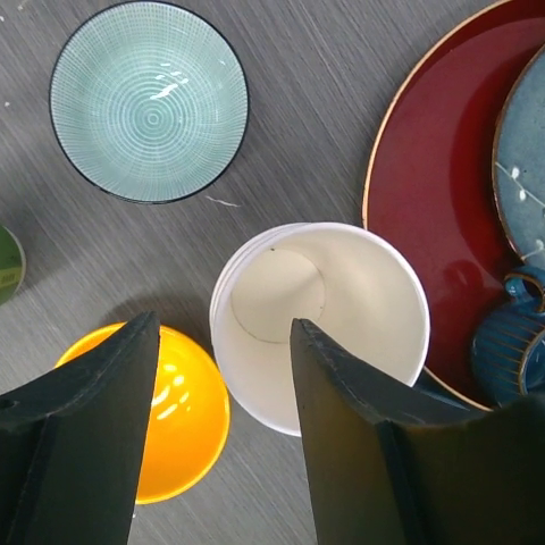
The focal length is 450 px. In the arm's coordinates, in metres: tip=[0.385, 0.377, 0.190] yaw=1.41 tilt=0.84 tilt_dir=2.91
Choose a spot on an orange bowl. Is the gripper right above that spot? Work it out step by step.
Orange bowl: pixel (187, 430)
Where the gripper would land: (208, 288)
Offset right in the image ≈ -0.014 m
Offset up in the image ≈ -0.090 m
Image right, in the arm's axes = (cos(yaw), sin(yaw)) = (cos(1.41), sin(1.41)) = (0.160, 0.987)
Image up, in the arm's axes = (-sin(yaw), cos(yaw)) = (-0.987, 0.160)
Move = offset right * image right + offset up * image up = -0.014 * (0.160, 0.987) + (-0.090) * (-0.987, 0.160) = (0.087, -0.028) m
Target = tip + move = (0.385, 0.377) + (0.087, -0.028) = (0.472, 0.349) m
Length of the move = sqrt(0.087^2 + (-0.028)^2) = 0.091 m
Lined up (within 0.02 m)? 0.091 >= 0.02, so no
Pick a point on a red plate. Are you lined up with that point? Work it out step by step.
Red plate: pixel (427, 199)
Where the gripper would land: (208, 288)
Offset right in the image ≈ 0.155 m
Offset up in the image ≈ 0.066 m
Image right, in the arm's axes = (cos(yaw), sin(yaw)) = (cos(1.41), sin(1.41)) = (0.160, 0.987)
Image up, in the arm's axes = (-sin(yaw), cos(yaw)) = (-0.987, 0.160)
Move = offset right * image right + offset up * image up = 0.155 * (0.160, 0.987) + 0.066 * (-0.987, 0.160) = (-0.040, 0.164) m
Target = tip + move = (0.385, 0.377) + (-0.040, 0.164) = (0.345, 0.541) m
Length of the move = sqrt((-0.040)^2 + 0.164^2) = 0.169 m
Lined up (within 0.02 m)? 0.169 >= 0.02, so no
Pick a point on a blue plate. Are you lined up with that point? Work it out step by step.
Blue plate: pixel (543, 147)
Where the gripper would land: (208, 288)
Offset right in the image ≈ 0.233 m
Offset up in the image ≈ 0.103 m
Image right, in the arm's axes = (cos(yaw), sin(yaw)) = (cos(1.41), sin(1.41)) = (0.160, 0.987)
Image up, in the arm's axes = (-sin(yaw), cos(yaw)) = (-0.987, 0.160)
Move = offset right * image right + offset up * image up = 0.233 * (0.160, 0.987) + 0.103 * (-0.987, 0.160) = (-0.064, 0.246) m
Target = tip + move = (0.385, 0.377) + (-0.064, 0.246) = (0.321, 0.623) m
Length of the move = sqrt((-0.064)^2 + 0.246^2) = 0.254 m
Lined up (within 0.02 m)? 0.254 >= 0.02, so no
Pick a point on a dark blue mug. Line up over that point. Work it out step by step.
Dark blue mug: pixel (533, 345)
Where the gripper would land: (208, 288)
Offset right in the image ≈ 0.194 m
Offset up in the image ≈ -0.028 m
Image right, in the arm's axes = (cos(yaw), sin(yaw)) = (cos(1.41), sin(1.41)) = (0.160, 0.987)
Image up, in the arm's axes = (-sin(yaw), cos(yaw)) = (-0.987, 0.160)
Move = offset right * image right + offset up * image up = 0.194 * (0.160, 0.987) + (-0.028) * (-0.987, 0.160) = (0.059, 0.187) m
Target = tip + move = (0.385, 0.377) + (0.059, 0.187) = (0.444, 0.564) m
Length of the move = sqrt(0.059^2 + 0.187^2) = 0.196 m
Lined up already (within 0.02 m)? 0.196 >= 0.02, so no
